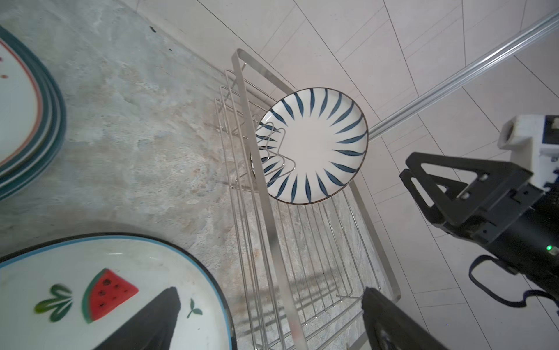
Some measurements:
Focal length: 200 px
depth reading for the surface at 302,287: 350 mm
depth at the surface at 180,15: 386 mm
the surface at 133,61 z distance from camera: 294 mm
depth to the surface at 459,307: 565 mm
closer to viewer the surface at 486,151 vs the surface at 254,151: The surface at 254,151
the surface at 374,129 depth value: 800 mm
